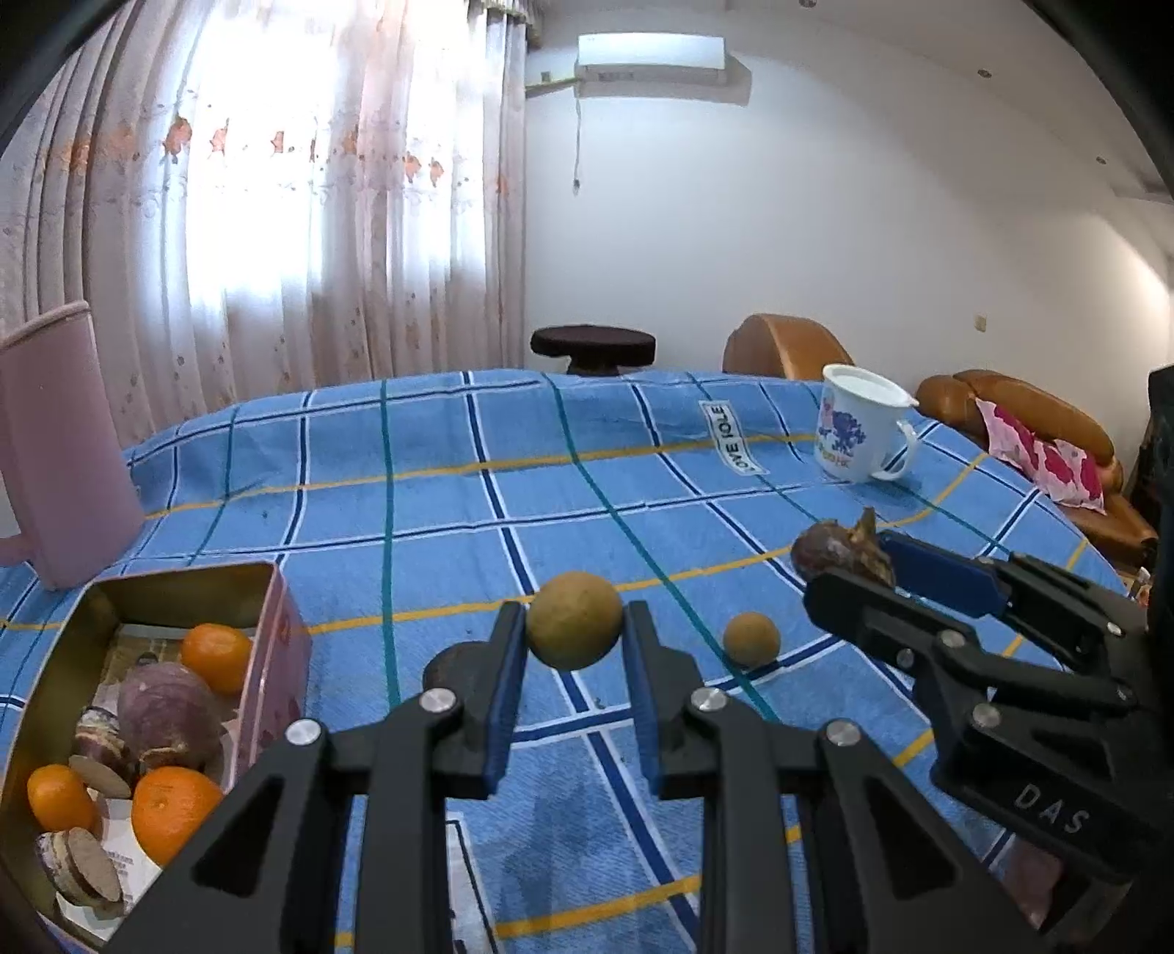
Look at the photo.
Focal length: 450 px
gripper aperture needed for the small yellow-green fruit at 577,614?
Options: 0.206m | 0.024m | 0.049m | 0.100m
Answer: 0.024m
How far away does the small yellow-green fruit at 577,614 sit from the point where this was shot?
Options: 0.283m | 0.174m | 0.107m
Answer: 0.107m
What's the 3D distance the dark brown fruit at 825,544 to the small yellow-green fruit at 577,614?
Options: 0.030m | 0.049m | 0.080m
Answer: 0.080m
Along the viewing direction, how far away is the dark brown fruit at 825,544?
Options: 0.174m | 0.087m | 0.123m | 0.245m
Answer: 0.123m
